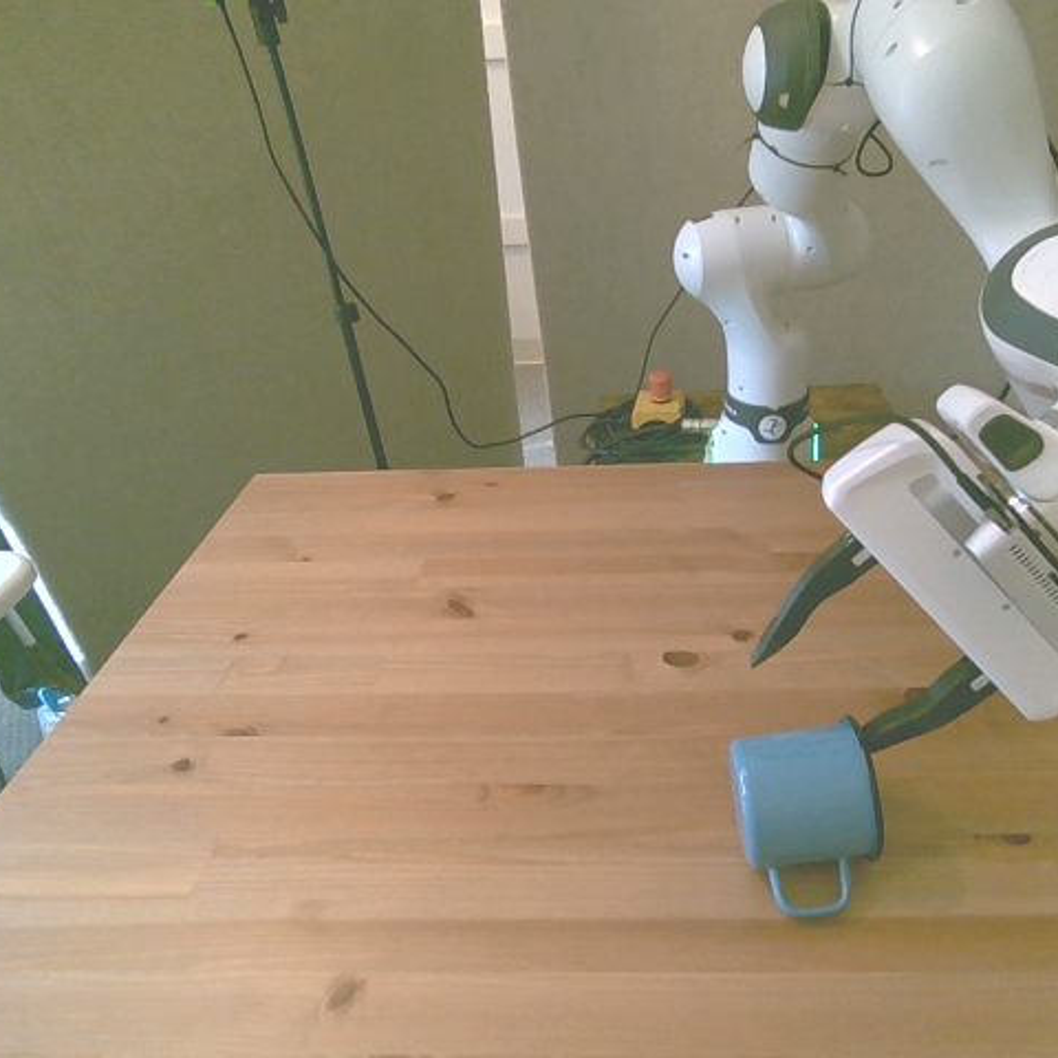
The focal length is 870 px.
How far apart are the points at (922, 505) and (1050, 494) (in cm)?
6.4
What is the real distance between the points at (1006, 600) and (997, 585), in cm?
1.1
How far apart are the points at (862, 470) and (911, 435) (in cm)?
3.1
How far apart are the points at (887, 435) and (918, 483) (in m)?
0.03
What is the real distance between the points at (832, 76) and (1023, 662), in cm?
51.7
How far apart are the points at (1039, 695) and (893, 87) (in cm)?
43.4
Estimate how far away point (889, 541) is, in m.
0.49
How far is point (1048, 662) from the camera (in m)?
0.50
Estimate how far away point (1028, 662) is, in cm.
50.0
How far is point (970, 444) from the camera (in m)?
0.46
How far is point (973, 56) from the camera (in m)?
0.59
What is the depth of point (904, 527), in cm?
48.5
